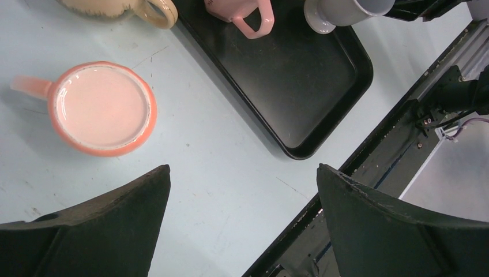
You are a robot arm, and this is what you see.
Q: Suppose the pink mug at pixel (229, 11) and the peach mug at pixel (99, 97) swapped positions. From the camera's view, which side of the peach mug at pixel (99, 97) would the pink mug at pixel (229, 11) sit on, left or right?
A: left
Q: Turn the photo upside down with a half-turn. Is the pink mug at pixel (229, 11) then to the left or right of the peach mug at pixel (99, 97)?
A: left
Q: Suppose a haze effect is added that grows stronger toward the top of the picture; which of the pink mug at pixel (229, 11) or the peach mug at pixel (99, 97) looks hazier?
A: the pink mug
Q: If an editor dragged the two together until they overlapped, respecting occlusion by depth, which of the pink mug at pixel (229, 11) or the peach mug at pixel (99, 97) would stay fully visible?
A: the peach mug
